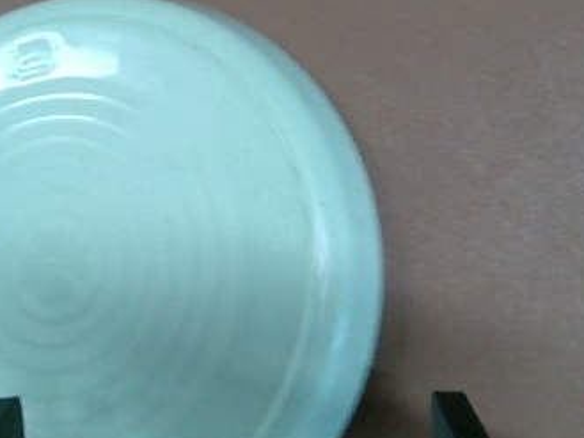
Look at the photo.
At what distance from the camera does the surface at column 554, row 41 appear? No need to be exact. approx. 20 centimetres
For the log: distance between the surface at column 462, row 45 and the surface at column 135, row 380? No need to be exact. approx. 14 centimetres
i need the depth for the surface at column 462, row 45
No need to be exact. approx. 20 centimetres
I need to know if the surface at column 135, row 380 is closer than 40 centimetres to the camera. yep
